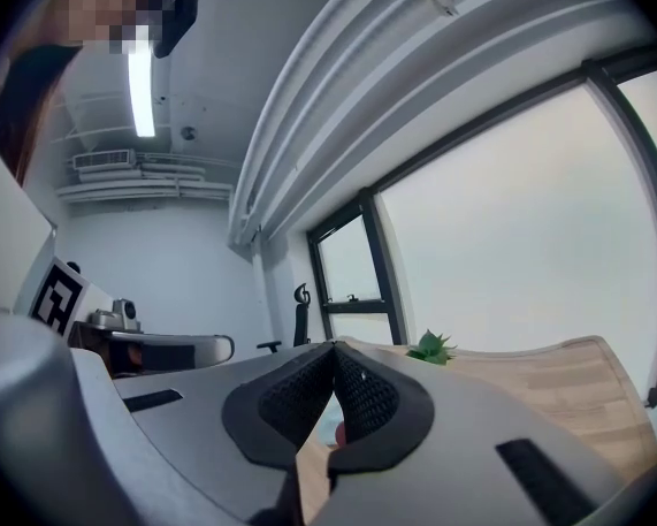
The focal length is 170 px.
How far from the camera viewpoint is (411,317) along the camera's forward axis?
1116 millimetres

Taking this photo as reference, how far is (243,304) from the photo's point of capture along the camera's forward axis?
7.699 feet

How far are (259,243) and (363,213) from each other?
1.62 metres

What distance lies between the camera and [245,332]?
2267mm

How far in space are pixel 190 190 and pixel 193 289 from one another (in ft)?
4.59

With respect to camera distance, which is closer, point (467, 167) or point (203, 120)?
point (467, 167)

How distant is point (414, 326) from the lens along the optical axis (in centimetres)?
110.0

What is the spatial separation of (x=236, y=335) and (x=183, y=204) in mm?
2117

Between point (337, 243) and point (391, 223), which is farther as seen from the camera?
point (337, 243)

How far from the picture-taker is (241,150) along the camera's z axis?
212.6 centimetres

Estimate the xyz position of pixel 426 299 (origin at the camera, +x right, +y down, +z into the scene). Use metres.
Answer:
(0.632, 0.242, 1.025)

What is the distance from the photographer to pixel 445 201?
0.86 m

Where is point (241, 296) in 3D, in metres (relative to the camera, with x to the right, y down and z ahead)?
(-1.267, 0.488, 2.357)

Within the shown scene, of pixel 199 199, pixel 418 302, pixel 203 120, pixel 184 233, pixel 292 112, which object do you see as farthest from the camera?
pixel 199 199

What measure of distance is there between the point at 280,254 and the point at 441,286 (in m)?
1.72

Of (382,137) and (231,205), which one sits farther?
(231,205)

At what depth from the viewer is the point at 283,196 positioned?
61.26 inches

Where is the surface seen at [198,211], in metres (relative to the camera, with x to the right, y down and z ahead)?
(-1.997, -0.781, 2.252)

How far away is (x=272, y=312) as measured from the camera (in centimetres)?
225.1

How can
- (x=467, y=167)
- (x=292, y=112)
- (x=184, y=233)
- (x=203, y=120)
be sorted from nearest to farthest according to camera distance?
(x=467, y=167) < (x=292, y=112) < (x=203, y=120) < (x=184, y=233)

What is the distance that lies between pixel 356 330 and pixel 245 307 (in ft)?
5.45

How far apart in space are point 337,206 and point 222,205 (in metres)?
2.08

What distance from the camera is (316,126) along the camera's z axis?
827 mm
